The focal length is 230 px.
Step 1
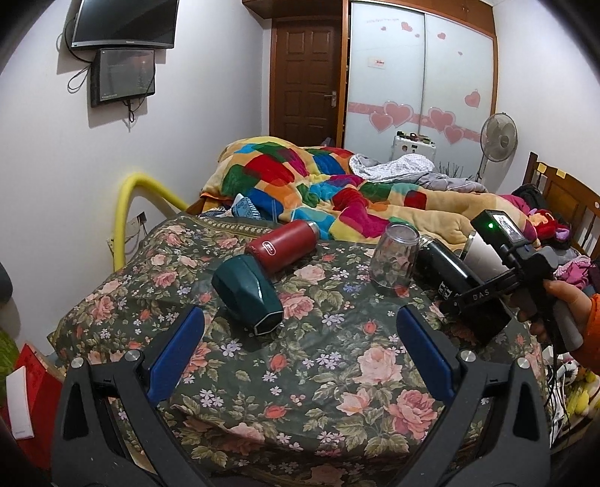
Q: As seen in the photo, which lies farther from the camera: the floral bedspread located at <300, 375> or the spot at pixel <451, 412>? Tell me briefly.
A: It's the floral bedspread located at <300, 375>.
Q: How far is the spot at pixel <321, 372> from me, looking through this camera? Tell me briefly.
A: The spot at pixel <321, 372> sits about 23.2cm away.
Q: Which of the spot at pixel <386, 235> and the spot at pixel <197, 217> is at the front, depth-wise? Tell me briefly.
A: Looks like the spot at pixel <386, 235>.
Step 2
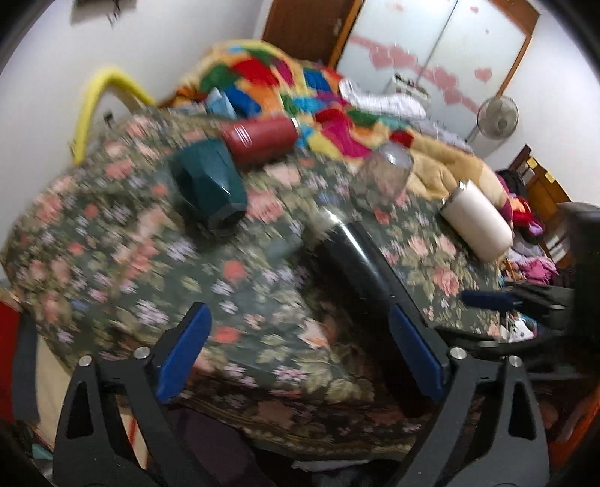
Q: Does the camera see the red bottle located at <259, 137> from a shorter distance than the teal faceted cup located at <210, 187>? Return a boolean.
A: False
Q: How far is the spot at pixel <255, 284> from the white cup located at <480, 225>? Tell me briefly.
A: The distance is about 34.9cm.
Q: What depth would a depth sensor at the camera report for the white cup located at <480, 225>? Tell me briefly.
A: The depth is 28.9cm.
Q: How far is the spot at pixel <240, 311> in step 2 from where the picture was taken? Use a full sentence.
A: The camera is 19.5cm from the spot at pixel <240, 311> in step 2.
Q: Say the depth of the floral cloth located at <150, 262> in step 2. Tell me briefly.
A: Estimated at 19.5cm.
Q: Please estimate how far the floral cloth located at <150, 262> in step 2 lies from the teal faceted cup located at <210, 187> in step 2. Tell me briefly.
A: They're about 9.8cm apart.
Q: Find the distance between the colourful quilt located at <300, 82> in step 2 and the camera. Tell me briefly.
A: Maybe 75.1cm.
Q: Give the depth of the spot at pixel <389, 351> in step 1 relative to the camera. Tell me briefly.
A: 24.9cm.
